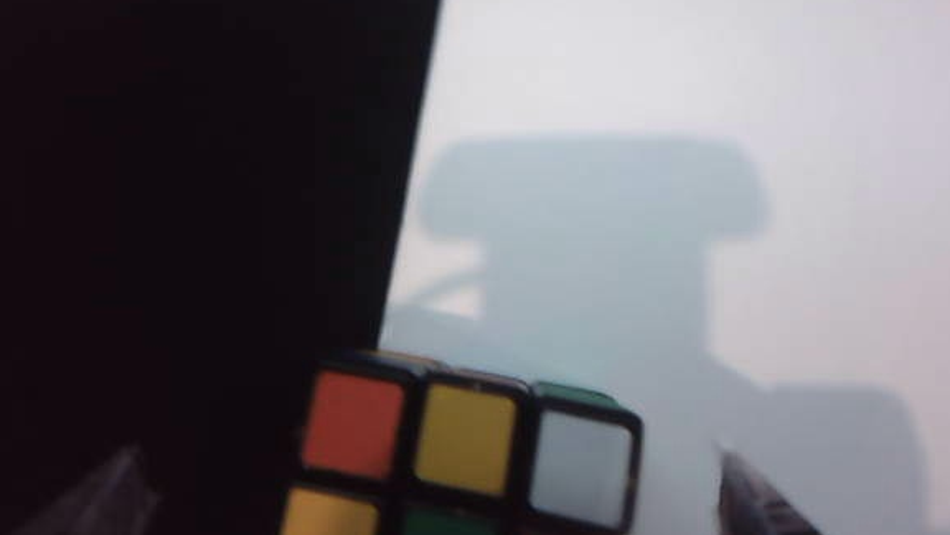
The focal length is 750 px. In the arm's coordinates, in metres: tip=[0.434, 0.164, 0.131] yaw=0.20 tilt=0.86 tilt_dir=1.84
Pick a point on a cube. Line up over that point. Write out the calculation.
Cube: at (587, 438)
Going straight down, the gripper lands at: (460, 438)
Error right in the picture ~ 0.022 m
Error up in the picture ~ 0.001 m
Picture right, in the arm's axes = (cos(yaw), sin(yaw)) = (cos(0.20), sin(0.20)) = (0.980, 0.199)
Picture up, in the arm's axes = (-sin(yaw), cos(yaw)) = (-0.199, 0.980)
Move = error right * picture right + error up * picture up = 0.022 * (0.980, 0.199) + 0.001 * (-0.199, 0.980) = (0.021, 0.005) m
Goal = tip + move = (0.434, 0.164) + (0.021, 0.005) = (0.455, 0.169) m
Length of the move = sqrt(0.021**2 + 0.005**2) = 0.022 m
Already lined up (within 0.02 m)? 0.022 >= 0.02, so no
